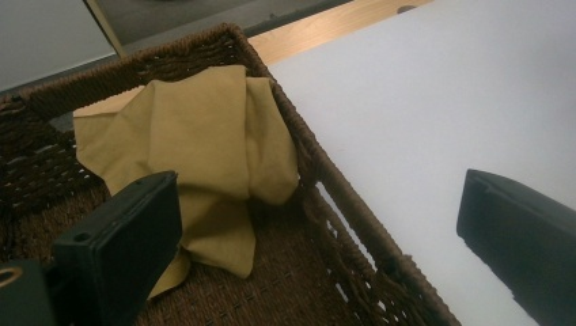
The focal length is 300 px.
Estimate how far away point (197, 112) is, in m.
0.22
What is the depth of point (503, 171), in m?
0.32
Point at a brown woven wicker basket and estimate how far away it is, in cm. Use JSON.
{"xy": [318, 283], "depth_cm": 25.3}
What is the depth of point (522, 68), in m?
0.40
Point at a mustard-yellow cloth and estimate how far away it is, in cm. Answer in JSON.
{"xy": [199, 127], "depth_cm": 21.3}
